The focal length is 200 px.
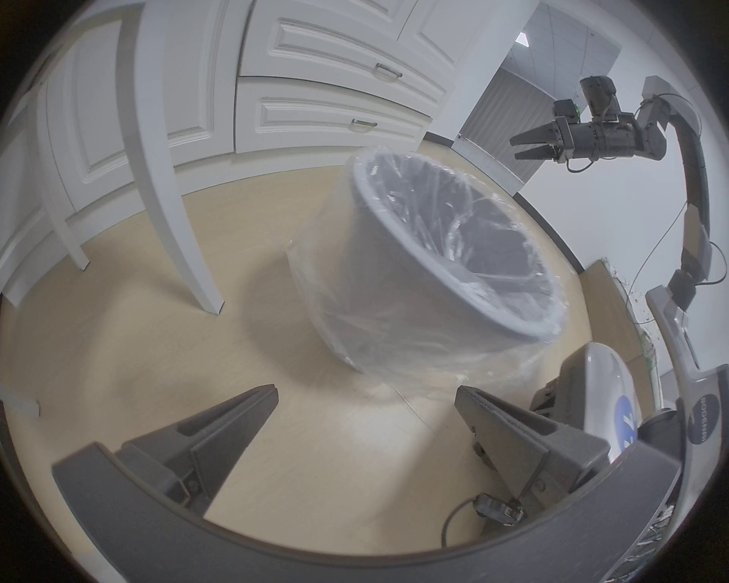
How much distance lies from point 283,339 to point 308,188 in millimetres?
429

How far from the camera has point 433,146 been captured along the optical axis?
5.051 feet

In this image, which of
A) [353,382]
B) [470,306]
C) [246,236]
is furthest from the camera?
[246,236]

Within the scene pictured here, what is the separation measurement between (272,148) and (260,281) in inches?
14.77

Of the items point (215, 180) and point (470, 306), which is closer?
point (470, 306)

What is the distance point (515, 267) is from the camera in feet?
0.657

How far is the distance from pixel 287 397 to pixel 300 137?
1.989 ft

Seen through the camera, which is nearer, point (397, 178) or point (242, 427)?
point (242, 427)

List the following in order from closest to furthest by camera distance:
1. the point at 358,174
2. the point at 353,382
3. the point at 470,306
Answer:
the point at 470,306
the point at 358,174
the point at 353,382

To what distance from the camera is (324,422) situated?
0.235 m

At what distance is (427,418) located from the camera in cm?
28.0

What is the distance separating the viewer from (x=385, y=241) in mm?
100

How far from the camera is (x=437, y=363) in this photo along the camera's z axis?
0.423 feet

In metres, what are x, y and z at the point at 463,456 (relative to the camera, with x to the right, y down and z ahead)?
(0.172, 0.285, 0.256)

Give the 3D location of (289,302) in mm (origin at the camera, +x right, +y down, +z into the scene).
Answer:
(-122, 17, 312)

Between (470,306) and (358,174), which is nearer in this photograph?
(470,306)

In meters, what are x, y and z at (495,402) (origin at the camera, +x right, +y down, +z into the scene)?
(0.054, 0.045, 0.065)

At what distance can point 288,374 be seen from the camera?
25.4 cm

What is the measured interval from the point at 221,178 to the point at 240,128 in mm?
140

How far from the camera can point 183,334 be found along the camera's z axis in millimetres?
223

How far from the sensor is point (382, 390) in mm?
285

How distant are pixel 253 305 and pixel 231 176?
1.265 ft

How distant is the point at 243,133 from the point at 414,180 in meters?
0.428
